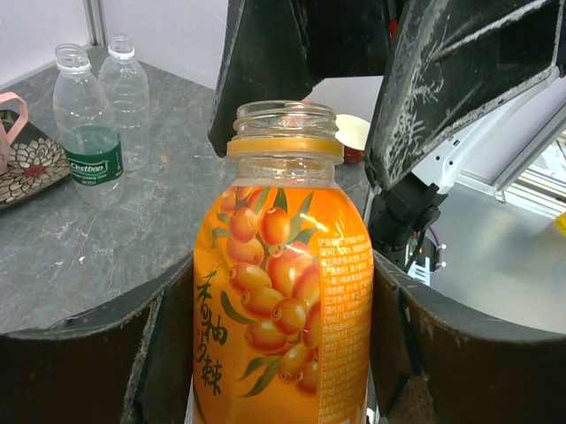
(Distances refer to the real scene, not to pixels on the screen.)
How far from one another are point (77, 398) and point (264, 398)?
0.170ft

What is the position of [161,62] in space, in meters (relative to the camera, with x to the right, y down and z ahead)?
(-0.311, -0.370, 0.842)

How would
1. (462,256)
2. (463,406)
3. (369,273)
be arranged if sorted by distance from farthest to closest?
(462,256) > (369,273) > (463,406)

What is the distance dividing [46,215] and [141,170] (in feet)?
0.51

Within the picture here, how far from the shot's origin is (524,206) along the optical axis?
77.9 centimetres

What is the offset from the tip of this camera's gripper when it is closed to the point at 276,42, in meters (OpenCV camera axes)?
(-0.004, -0.094, 0.003)

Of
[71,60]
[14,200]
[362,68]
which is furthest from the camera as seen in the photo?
[14,200]

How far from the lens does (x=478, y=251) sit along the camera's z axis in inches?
25.30

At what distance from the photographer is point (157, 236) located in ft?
1.65

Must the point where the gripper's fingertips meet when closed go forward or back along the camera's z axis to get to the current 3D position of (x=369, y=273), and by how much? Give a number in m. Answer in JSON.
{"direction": "back", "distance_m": 0.039}

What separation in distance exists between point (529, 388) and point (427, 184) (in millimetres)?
462

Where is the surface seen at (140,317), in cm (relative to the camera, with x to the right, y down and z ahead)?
(-3.4, 2.4, 7.9)

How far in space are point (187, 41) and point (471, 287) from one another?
30.70 inches

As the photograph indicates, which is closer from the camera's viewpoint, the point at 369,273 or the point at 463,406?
the point at 463,406

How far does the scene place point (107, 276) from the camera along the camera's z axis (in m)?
0.45

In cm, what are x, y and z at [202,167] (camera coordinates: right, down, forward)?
(-15.3, -8.2, 62.1)

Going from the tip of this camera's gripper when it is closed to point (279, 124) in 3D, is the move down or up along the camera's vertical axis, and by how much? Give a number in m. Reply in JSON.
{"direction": "up", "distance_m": 0.046}

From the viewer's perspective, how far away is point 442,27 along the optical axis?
89 mm

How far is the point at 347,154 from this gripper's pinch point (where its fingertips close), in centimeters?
56.8

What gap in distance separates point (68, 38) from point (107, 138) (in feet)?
1.72

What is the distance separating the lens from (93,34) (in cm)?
82.6

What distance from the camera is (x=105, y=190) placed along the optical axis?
1.589 ft

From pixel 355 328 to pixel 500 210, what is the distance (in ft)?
2.57

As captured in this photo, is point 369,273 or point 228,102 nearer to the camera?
point 369,273

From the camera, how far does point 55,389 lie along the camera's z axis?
0.176 ft

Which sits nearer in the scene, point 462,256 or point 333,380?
point 333,380

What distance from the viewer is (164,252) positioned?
489 millimetres
